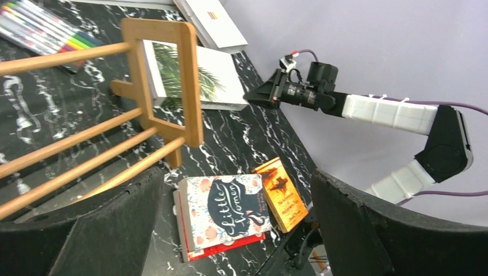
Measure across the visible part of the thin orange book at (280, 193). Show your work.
Real size ≈ 17.6 cm
Endpoints: (264, 163), (296, 224)
Size in the image = √((296 − 264)² + (224 − 163)²) = 69 px
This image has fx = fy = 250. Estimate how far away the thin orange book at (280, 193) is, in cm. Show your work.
Depth = focal length × real size / size in the image = 250 × 17.6 / 69 = 63.8 cm
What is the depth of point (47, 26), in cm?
45.3
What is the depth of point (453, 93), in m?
0.620
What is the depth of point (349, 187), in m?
0.106
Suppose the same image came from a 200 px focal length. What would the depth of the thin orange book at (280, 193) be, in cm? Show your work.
Depth = focal length × real size / size in the image = 200 × 17.6 / 69 = 51.0 cm
